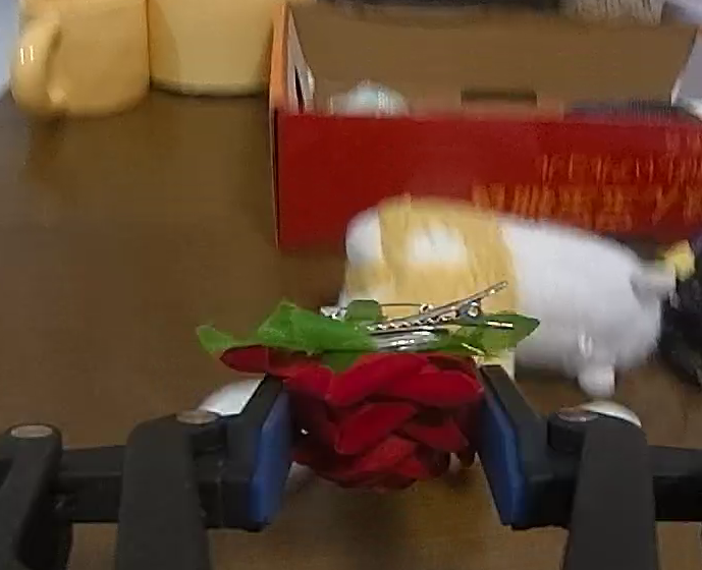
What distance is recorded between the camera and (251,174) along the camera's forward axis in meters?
0.423

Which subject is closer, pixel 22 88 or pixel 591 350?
pixel 591 350

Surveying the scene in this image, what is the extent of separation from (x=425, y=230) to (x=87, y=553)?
5.87 inches

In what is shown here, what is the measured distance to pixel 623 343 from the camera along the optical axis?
258 mm

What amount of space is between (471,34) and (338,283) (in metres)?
0.274

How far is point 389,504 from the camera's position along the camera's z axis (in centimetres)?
22.9

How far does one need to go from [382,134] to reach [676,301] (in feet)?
0.465

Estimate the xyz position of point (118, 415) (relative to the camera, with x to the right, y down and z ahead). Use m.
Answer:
(-0.081, 0.047, 0.256)

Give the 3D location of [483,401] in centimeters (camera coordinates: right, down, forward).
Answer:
(2.2, 2.0, 12.8)

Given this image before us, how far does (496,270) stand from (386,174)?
3.80 inches

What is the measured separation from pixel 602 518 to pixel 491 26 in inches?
19.50

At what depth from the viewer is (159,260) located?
1.124 feet

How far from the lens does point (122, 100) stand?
1.676 feet

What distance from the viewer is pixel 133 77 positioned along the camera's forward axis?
514mm

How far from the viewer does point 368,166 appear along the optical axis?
0.329 m

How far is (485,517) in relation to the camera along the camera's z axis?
224 mm

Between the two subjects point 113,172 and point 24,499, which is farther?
point 113,172

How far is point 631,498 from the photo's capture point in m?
0.082

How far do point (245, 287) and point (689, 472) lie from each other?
24.9 centimetres

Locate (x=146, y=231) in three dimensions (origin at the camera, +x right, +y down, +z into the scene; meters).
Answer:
(-0.101, -0.025, 0.364)

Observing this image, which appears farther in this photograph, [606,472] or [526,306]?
[526,306]

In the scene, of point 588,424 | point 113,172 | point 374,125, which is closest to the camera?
point 588,424

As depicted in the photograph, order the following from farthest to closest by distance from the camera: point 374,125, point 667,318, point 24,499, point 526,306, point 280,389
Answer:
point 374,125, point 667,318, point 526,306, point 280,389, point 24,499
